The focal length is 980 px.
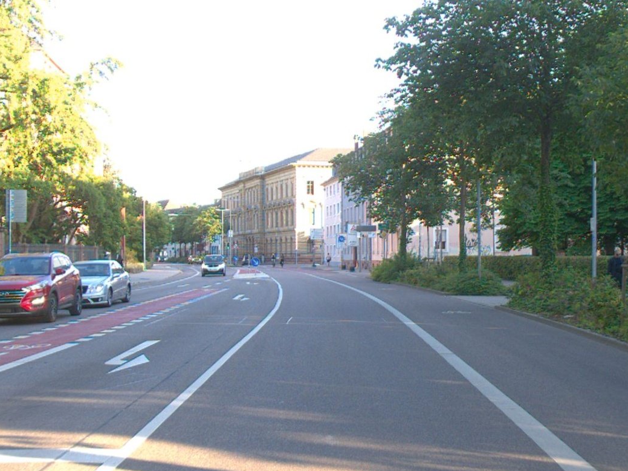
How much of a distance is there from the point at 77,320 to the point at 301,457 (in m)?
18.3

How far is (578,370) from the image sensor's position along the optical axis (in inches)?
523

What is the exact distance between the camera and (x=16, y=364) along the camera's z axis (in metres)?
14.8

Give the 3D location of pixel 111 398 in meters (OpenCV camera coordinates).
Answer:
(-2.20, 1.69, 10.76)

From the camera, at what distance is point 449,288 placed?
39.3 metres

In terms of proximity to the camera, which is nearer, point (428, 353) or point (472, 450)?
point (472, 450)

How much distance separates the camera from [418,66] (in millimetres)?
25093

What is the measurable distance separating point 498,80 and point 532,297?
225 inches

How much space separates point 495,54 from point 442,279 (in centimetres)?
1839

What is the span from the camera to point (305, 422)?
29.4 ft

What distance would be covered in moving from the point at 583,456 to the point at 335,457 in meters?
1.94

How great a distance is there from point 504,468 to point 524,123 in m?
19.4

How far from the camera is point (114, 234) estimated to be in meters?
68.4

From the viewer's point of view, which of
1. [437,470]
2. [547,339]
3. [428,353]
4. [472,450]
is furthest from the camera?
[547,339]

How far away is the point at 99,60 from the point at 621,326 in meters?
44.7

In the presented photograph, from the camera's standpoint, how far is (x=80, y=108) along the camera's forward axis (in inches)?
2088

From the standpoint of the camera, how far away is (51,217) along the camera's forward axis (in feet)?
208

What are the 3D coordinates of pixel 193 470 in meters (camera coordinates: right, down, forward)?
(-0.86, 1.61, 7.08)

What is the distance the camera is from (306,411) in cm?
969

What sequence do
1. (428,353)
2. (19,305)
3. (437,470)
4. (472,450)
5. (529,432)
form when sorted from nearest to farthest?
(437,470) < (472,450) < (529,432) < (428,353) < (19,305)

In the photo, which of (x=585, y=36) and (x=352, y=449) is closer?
(x=352, y=449)

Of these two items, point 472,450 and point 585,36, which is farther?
point 585,36

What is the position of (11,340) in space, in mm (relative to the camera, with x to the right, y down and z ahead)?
(-5783, 1916, 19054)
